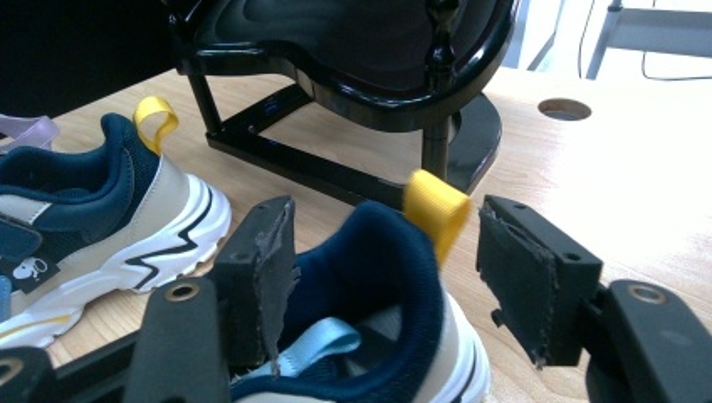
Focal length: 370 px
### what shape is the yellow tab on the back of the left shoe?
a loop

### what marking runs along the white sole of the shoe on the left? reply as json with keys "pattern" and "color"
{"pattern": "zigzag line", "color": "black"}

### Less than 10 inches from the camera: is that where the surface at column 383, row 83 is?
Yes

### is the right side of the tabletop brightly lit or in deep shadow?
brightly lit

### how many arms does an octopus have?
eight

